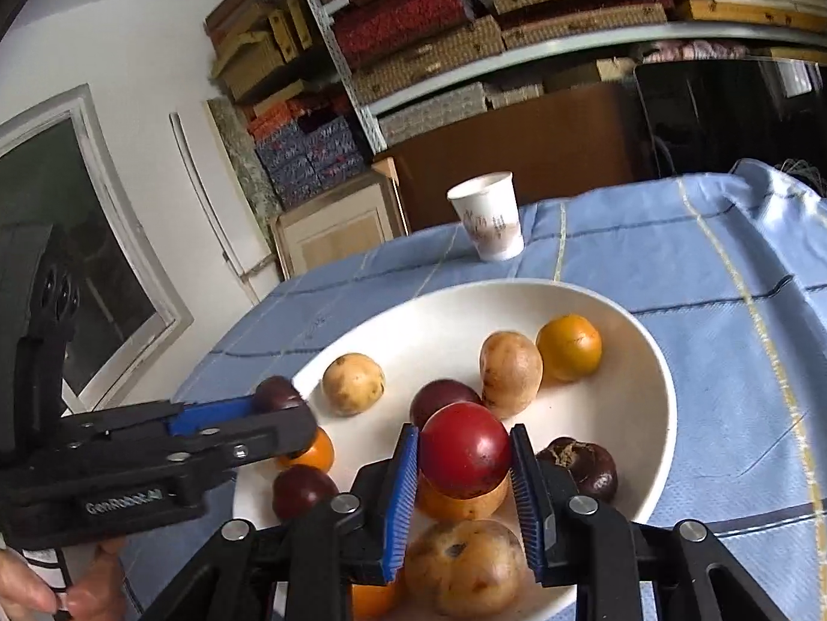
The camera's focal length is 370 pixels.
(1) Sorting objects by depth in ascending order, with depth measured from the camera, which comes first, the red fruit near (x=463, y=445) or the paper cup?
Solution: the red fruit
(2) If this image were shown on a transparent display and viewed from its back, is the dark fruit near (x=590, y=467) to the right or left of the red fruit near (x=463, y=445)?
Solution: left
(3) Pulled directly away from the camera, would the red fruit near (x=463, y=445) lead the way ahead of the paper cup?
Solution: no
